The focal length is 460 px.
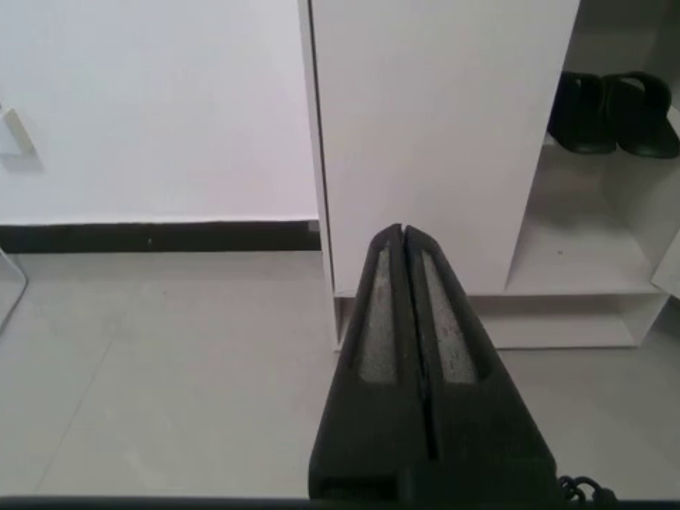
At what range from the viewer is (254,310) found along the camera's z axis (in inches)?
35.39

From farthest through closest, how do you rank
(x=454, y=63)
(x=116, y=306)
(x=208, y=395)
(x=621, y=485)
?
(x=116, y=306) > (x=208, y=395) > (x=621, y=485) > (x=454, y=63)

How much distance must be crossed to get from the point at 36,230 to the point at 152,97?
0.414 m

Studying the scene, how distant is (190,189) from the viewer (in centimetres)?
93.8

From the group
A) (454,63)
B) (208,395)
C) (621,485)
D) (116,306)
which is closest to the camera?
(454,63)

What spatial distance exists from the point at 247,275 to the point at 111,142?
13.89 inches

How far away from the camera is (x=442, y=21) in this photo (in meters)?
0.466

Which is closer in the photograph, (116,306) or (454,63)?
(454,63)

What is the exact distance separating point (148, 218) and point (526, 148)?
760 mm

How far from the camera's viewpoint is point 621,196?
0.806 meters

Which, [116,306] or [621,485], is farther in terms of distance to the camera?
[116,306]

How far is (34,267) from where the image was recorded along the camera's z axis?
3.301ft

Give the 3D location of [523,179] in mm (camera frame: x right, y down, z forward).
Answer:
(228, -95, 572)

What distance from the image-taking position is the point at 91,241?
3.305 ft

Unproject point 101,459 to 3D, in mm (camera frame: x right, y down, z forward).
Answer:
(-354, 304, 696)

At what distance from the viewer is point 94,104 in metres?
0.839

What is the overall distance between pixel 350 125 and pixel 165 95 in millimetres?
448

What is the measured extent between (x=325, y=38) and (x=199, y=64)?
1.300 ft

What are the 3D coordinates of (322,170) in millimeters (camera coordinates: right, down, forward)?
(-23, -102, 570)

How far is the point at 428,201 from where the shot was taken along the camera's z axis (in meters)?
0.601

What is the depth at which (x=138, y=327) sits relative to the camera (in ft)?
2.871

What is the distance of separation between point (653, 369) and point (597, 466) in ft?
0.769

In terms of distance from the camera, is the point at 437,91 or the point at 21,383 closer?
the point at 437,91
